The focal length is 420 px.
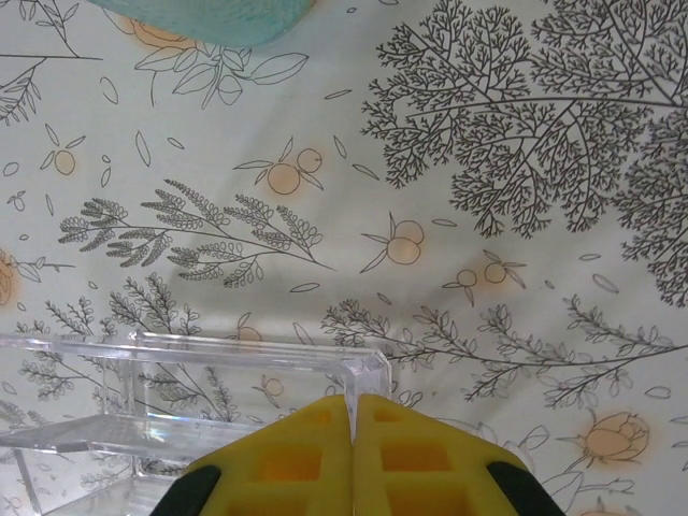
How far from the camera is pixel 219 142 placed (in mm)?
148

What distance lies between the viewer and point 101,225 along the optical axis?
0.532 ft

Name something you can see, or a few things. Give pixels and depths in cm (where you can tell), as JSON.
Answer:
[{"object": "clear plastic box", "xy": [194, 355]}, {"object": "teal cup", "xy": [203, 16], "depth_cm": 9.8}]

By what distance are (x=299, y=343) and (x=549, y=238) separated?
0.302ft

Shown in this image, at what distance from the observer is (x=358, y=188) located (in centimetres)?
14.1

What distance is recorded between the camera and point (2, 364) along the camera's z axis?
18.1cm

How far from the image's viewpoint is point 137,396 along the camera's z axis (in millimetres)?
168

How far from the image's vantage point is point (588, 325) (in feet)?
0.436

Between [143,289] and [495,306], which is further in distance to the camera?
[143,289]

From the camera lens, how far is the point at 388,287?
0.471ft

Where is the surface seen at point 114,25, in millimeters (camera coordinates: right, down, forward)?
(-84, -84, 149)

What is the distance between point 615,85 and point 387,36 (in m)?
0.070

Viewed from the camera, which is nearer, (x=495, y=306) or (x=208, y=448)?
(x=495, y=306)

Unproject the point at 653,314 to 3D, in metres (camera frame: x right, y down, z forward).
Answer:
(0.095, 0.018, 0.129)

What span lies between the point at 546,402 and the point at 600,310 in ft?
0.116

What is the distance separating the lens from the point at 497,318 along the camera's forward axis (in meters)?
0.138

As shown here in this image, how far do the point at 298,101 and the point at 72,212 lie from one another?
0.331ft

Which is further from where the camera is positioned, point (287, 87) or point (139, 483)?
point (139, 483)
